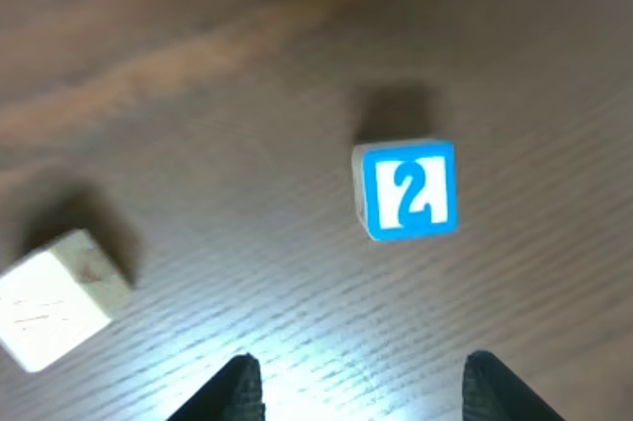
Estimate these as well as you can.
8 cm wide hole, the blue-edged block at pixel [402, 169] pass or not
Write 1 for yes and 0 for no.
1
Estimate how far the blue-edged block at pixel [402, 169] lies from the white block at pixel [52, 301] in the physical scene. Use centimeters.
11.7 cm
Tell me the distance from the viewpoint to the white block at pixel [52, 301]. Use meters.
0.163 m
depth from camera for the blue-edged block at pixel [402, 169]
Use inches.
6.6 in
